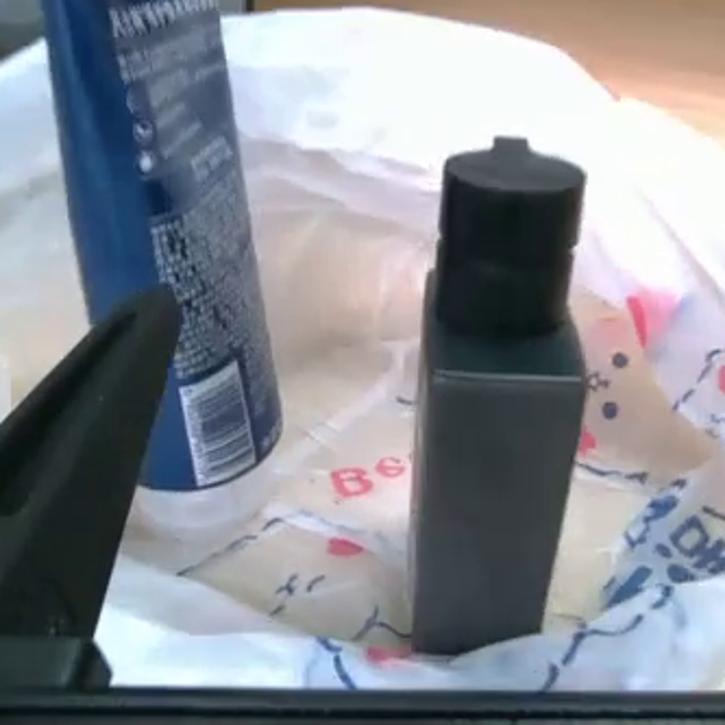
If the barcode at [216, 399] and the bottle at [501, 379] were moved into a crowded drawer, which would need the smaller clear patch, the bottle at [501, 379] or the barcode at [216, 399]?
the barcode
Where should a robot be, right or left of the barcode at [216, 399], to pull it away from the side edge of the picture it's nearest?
right
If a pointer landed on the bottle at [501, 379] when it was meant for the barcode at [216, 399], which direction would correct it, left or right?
left
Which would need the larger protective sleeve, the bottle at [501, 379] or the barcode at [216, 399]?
the bottle
